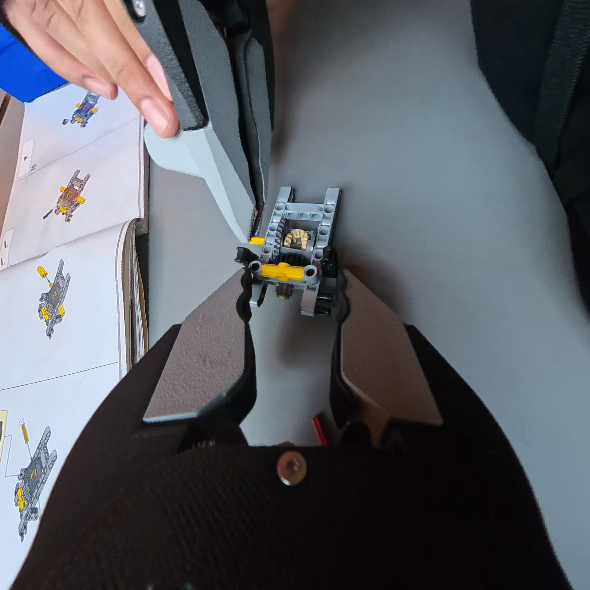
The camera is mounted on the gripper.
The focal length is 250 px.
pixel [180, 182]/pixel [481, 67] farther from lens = pixel [180, 182]
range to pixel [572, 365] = 0.11 m
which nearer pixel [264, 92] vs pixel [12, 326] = pixel [264, 92]
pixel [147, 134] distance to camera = 0.13 m
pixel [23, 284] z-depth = 0.22 m
